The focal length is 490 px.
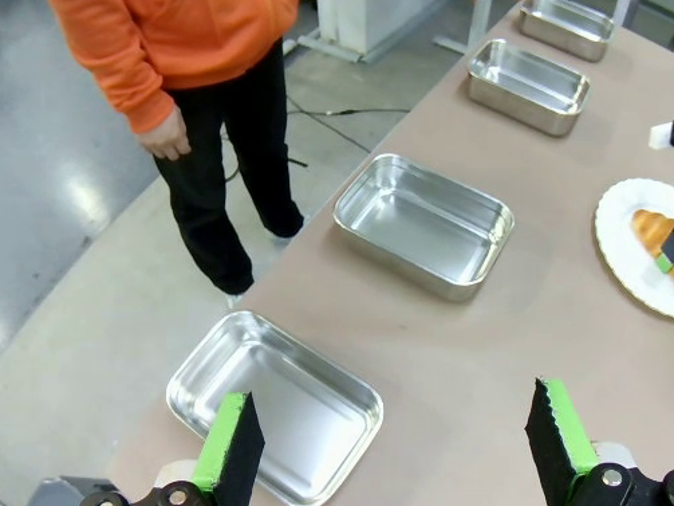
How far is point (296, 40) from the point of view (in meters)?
2.306

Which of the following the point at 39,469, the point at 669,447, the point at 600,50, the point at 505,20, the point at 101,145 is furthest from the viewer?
the point at 101,145

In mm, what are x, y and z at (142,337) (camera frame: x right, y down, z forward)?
(-654, 278, 1527)

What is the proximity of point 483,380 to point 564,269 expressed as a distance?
181 mm

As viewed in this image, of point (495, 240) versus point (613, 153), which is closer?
point (495, 240)

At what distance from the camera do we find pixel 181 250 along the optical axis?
171.0 centimetres

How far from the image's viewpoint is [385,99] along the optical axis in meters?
2.061

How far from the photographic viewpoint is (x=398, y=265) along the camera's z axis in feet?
1.709

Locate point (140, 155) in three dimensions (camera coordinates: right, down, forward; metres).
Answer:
(-0.867, -0.433, 1.993)

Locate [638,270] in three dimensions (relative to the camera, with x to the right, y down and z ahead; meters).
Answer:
(0.372, 0.019, 0.521)

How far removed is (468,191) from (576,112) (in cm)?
24.8

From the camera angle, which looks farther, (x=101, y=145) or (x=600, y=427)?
(x=101, y=145)

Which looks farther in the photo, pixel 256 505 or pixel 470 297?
pixel 470 297

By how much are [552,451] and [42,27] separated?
13.084ft

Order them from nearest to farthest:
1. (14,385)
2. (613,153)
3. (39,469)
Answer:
(613,153), (39,469), (14,385)

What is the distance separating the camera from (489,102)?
27.16 inches

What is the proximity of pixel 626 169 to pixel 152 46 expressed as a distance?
0.767 meters

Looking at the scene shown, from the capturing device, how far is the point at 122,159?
199.3 cm

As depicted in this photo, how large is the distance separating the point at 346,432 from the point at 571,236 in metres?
0.368

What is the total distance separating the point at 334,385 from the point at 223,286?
42.95 inches

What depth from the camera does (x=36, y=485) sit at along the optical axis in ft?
4.095

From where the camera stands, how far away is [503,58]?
0.736 metres

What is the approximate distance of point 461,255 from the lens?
1.820ft
